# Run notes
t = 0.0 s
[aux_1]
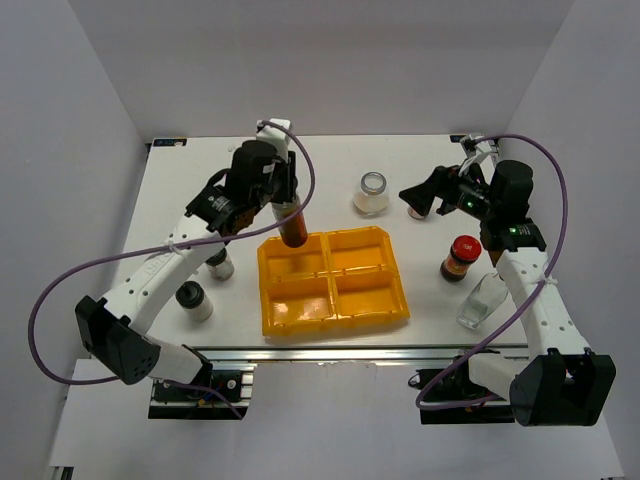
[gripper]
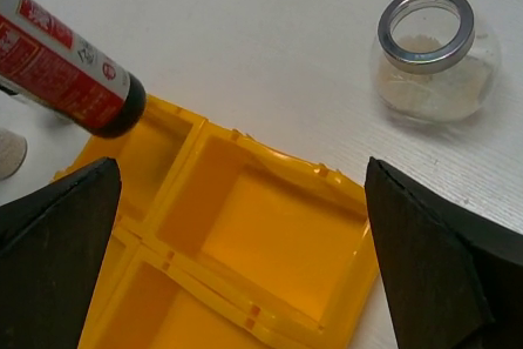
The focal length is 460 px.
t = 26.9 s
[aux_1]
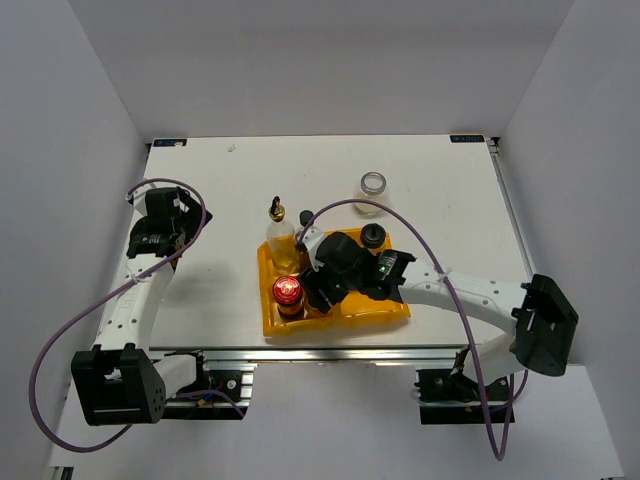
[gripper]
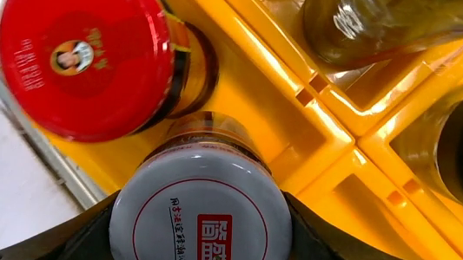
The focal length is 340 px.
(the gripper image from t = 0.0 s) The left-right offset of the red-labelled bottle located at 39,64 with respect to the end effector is 0.155 m left.
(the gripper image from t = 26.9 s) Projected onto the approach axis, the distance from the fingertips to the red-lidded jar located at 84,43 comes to 0.022 m.
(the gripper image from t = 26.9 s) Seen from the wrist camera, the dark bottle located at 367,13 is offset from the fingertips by 0.062 m right.
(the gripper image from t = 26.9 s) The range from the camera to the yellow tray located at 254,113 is 0.244 m.
